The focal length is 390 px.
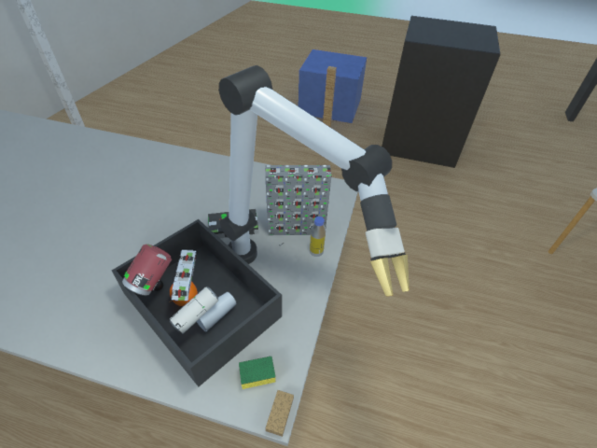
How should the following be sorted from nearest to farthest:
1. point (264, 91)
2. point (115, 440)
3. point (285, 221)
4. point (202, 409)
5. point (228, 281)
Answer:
point (264, 91), point (202, 409), point (228, 281), point (285, 221), point (115, 440)

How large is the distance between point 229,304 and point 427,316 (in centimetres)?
117.0

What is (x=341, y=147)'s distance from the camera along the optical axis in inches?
32.75

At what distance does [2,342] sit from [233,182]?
2.614 ft

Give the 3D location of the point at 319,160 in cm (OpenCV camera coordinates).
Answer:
(14.8, -45.2, 276.2)

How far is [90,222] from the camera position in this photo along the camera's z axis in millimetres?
1414

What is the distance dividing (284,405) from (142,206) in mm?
910

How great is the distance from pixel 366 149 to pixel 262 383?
2.127ft

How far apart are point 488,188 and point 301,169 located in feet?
6.124

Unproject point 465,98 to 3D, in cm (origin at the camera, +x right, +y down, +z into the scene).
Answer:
(101.2, -76.2, 237.4)

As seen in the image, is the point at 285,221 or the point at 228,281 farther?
the point at 285,221

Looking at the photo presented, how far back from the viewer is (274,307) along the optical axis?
109.6cm

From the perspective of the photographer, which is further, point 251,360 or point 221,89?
point 251,360

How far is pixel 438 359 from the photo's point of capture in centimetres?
177.8

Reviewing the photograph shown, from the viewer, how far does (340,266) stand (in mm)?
2125

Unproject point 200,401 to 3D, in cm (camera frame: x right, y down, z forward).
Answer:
(-25.2, 45.5, 100.0)

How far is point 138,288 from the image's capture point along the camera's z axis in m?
1.065

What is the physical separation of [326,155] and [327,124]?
182.9 cm

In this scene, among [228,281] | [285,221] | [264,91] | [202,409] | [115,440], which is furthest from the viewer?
[115,440]

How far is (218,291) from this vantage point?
1223mm

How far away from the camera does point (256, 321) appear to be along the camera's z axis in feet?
3.473

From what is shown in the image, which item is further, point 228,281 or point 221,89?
point 228,281

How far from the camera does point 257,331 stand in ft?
3.623
